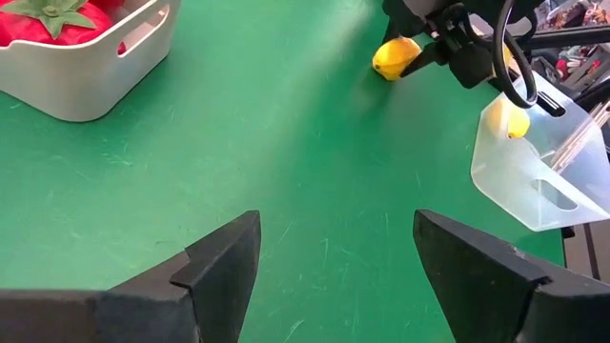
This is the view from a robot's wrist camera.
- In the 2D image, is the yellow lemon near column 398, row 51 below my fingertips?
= no
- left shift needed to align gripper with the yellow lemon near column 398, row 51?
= no
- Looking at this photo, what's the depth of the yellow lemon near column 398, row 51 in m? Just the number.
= 0.389
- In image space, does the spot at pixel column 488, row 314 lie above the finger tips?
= no
